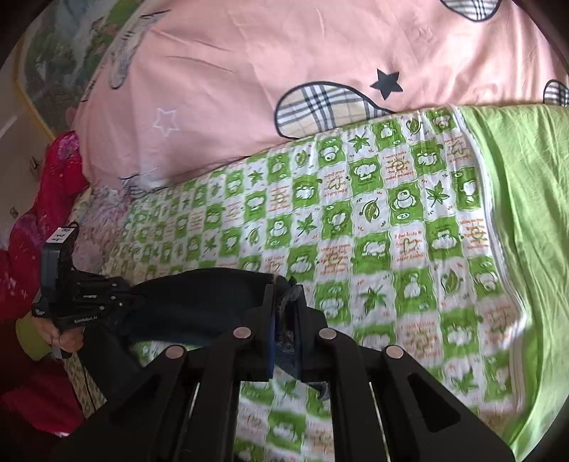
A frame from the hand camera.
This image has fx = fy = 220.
How much is the distance from the pink quilt at (284, 71) to the spot at (454, 178)? No need to be exact.
From the pink quilt at (284, 71) to the spot at (454, 178) it is 0.25 m.

How distant is the pants at (199, 298) from the spot at (230, 118)? No need to be exact.
Between the spot at (230, 118) and the pants at (199, 298), the distance is 0.27 m.

What depth would a depth sensor at the camera report for the spot at (309, 217)? No need to be exact.
The camera sees the spot at (309, 217) at a depth of 0.27 m.

